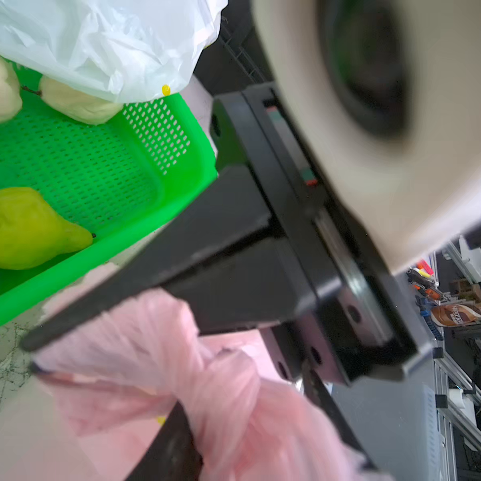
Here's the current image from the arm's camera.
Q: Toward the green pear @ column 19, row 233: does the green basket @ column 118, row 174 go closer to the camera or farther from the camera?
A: closer
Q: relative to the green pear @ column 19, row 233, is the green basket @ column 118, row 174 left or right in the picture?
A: right
